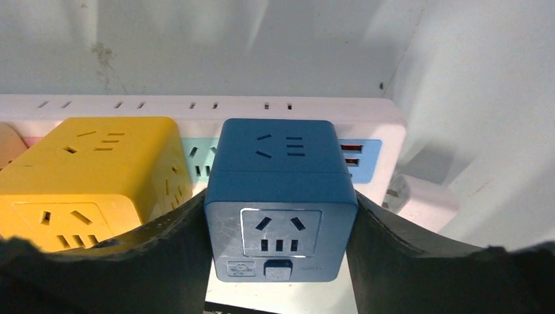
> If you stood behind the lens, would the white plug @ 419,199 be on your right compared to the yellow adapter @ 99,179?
yes
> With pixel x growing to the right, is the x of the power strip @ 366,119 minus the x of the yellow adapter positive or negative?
positive
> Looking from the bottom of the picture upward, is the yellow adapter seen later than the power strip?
no
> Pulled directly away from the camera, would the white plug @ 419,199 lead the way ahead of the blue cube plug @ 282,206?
yes
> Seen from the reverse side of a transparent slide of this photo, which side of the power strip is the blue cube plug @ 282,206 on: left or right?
right
